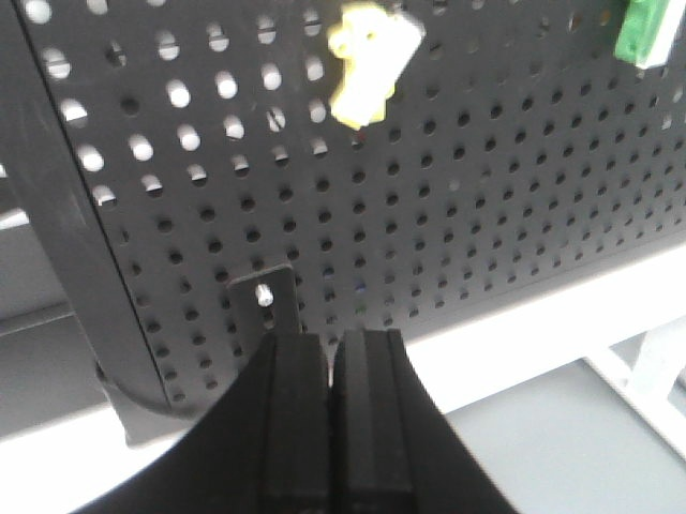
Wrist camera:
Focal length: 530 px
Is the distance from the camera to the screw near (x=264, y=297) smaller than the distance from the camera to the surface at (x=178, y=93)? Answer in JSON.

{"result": false}

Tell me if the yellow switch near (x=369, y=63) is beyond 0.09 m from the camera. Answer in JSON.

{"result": true}

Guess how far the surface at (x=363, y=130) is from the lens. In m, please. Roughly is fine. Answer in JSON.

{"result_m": 0.21}

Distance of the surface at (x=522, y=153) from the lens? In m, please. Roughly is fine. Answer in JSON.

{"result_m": 0.24}

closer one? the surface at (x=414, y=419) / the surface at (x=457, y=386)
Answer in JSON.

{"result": "surface at (x=414, y=419)"}

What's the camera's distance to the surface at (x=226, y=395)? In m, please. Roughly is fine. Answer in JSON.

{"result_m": 0.09}

